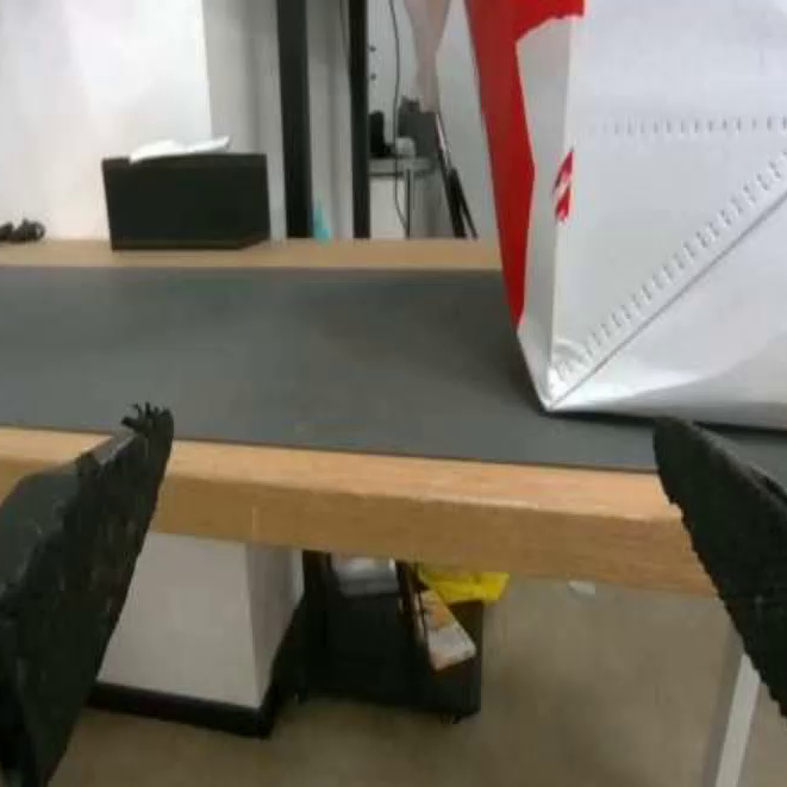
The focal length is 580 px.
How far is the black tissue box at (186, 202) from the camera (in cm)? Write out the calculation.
Actual size: about 22.1 cm
Opposite edges: (108, 206), (268, 199)
Size in the image = sqrt((268 - 108)^2 + (206 - 199)^2) = 160 px
Depth = focal length * actual size / size in the image = 580 * 22.1 / 160 = 80.1 cm
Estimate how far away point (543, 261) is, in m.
0.251
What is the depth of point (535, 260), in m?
0.257
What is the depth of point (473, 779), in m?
1.061
